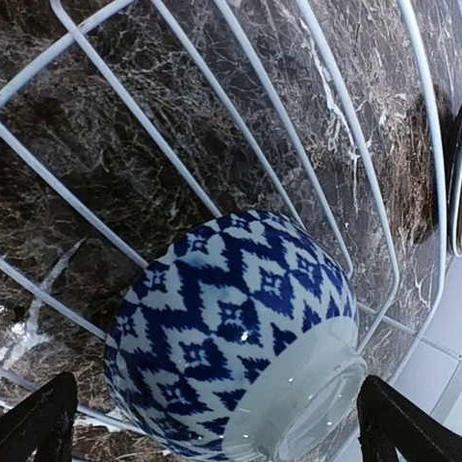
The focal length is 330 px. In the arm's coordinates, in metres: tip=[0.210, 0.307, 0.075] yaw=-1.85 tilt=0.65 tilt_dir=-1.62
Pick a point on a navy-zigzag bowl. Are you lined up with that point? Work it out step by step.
Navy-zigzag bowl: at (236, 318)
Going straight down, the gripper lands at: (218, 399)
Offset right in the picture ≈ 0.007 m
Offset up in the picture ≈ 0.027 m
Picture right, in the arm's axes = (cos(yaw), sin(yaw)) = (cos(-1.85), sin(-1.85)) = (-0.276, -0.961)
Picture up, in the arm's axes = (-sin(yaw), cos(yaw)) = (0.961, -0.276)
Move = offset right × picture right + offset up × picture up = 0.007 × (-0.276, -0.961) + 0.027 × (0.961, -0.276) = (0.024, -0.014) m
New position = tip + move = (0.210, 0.307) + (0.024, -0.014) = (0.234, 0.293) m
Length of the move = √(0.024² + (-0.014)²) = 0.028 m
Lined up (within 0.02 m)? 0.028 ≥ 0.02, so no
